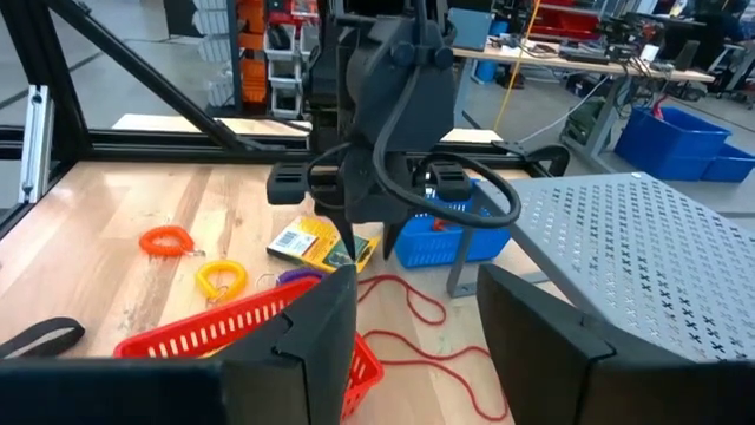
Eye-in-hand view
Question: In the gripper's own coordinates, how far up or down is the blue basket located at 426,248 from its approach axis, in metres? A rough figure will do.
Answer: 0.13 metres down

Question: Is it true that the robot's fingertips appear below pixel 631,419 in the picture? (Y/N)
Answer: N

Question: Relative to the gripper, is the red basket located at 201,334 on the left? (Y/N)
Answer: Y

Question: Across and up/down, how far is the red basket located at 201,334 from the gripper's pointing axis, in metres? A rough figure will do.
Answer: 0.15 metres left and 0.13 metres down

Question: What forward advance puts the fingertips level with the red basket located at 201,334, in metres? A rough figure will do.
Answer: approx. 0.14 metres

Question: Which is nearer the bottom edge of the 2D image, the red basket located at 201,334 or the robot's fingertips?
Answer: the red basket located at 201,334

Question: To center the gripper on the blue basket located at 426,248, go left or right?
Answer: right

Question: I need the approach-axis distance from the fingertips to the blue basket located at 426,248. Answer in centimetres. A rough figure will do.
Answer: approx. 29 centimetres

